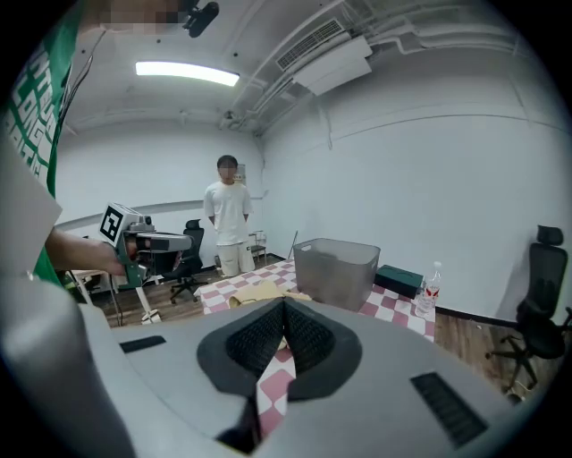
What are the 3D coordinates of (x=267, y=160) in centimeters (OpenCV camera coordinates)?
(-41.1, -161.1, 282.3)

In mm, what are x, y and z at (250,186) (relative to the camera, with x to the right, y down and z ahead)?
(-787, -1015, 2880)

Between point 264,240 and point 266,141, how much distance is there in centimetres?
233.6

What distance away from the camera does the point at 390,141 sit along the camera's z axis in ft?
3.674

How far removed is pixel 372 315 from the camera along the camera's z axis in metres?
0.435

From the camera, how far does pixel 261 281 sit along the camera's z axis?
0.780 metres

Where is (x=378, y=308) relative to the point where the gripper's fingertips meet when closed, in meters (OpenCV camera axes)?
(0.404, 0.274, 0.359)

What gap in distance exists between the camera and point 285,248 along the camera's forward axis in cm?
284.0

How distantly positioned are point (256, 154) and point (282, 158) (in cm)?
81.5

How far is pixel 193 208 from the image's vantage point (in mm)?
2223

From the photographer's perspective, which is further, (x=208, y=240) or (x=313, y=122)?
(x=208, y=240)

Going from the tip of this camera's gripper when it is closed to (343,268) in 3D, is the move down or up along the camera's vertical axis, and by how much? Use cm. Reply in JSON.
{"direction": "down", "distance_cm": 7.4}

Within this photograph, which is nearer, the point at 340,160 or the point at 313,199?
the point at 340,160

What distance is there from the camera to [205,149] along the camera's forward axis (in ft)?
7.071

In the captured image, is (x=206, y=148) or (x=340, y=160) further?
(x=206, y=148)

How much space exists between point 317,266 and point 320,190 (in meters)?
1.694

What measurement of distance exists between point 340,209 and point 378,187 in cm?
58.4

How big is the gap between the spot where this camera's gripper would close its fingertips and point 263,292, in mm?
384

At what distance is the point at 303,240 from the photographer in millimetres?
2419

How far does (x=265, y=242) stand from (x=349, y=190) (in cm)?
234.0

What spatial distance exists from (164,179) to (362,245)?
2.929m

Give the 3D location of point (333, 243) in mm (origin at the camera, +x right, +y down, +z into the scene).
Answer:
(267, 67, 727)

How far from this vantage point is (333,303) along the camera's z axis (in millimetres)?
496

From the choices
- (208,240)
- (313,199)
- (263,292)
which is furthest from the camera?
(208,240)

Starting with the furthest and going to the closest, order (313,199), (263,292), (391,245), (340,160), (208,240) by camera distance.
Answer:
(208,240)
(313,199)
(340,160)
(391,245)
(263,292)

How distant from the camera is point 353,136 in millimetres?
1420

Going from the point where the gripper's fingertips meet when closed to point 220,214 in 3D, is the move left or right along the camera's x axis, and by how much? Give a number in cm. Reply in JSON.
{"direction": "left", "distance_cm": 61.5}
